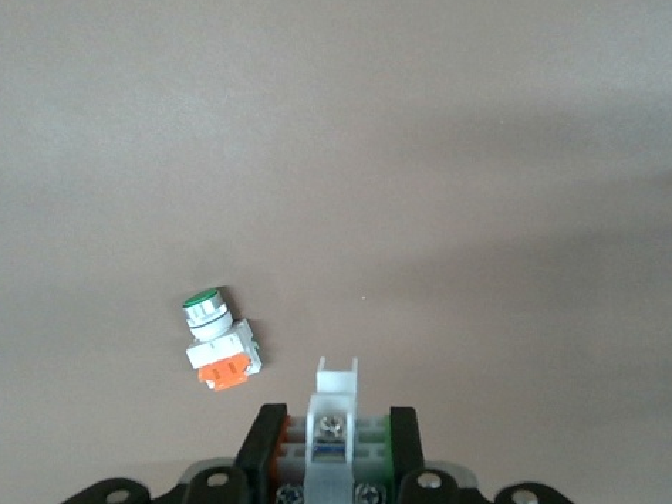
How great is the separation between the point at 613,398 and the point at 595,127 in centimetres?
19.5

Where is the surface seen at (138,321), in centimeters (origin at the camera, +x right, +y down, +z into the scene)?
(-13.8, 4.9, 39.7)

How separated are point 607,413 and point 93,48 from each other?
431 mm

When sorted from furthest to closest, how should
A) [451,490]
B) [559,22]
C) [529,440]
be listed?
[529,440], [559,22], [451,490]

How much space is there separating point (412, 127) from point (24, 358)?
0.320m

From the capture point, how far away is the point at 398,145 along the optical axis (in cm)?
35.6

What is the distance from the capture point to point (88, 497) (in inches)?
4.45

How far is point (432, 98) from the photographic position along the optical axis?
34.8cm

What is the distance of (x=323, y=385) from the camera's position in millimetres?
142

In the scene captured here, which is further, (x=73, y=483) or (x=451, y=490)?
(x=73, y=483)

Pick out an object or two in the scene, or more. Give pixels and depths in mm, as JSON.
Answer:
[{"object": "red button", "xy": [333, 469], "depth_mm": 124}]

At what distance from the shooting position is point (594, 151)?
0.348 m

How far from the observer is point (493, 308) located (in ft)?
1.239

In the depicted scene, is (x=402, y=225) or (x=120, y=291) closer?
(x=402, y=225)

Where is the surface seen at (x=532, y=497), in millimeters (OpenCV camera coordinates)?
(39, 49, 106)

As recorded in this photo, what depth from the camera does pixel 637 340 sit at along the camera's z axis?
1.233 feet

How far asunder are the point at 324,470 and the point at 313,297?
261 millimetres

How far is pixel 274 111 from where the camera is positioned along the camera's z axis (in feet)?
1.170
